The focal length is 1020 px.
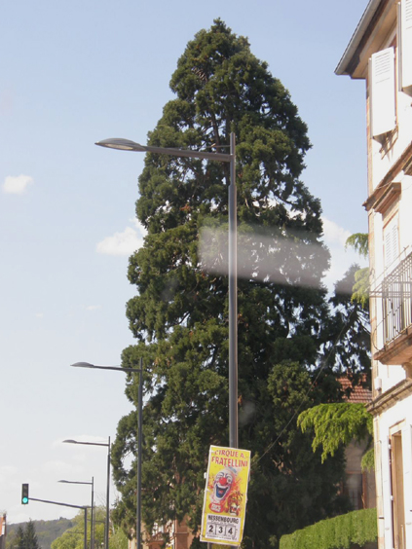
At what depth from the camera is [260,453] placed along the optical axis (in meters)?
37.6

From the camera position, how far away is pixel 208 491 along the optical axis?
15.7 m

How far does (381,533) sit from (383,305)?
604 centimetres

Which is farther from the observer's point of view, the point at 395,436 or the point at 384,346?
the point at 395,436

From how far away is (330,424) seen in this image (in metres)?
25.0

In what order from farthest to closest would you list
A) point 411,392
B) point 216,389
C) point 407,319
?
point 216,389
point 411,392
point 407,319

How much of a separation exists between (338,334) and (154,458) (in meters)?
8.89

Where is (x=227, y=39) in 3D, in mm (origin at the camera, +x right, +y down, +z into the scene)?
(948, -10410, 45023)

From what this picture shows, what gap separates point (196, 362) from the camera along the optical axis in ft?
126

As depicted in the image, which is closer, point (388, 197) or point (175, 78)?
point (388, 197)

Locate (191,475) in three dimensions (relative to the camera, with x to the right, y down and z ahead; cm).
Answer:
(-53, 735, 3736)

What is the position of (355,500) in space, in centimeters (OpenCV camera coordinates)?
(652, 984, 4437)

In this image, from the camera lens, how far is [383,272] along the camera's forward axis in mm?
18499

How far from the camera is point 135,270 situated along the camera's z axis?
1668 inches

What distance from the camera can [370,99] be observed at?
2036 centimetres

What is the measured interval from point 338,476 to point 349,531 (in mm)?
12094

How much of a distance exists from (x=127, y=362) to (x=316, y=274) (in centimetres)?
846

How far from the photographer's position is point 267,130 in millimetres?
42089

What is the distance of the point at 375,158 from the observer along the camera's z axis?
69.6ft

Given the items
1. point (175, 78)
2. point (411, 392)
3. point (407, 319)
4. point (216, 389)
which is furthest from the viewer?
point (175, 78)

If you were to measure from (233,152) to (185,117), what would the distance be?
26321mm

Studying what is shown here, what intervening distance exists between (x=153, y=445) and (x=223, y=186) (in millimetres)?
10818

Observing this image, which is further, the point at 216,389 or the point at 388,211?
the point at 216,389
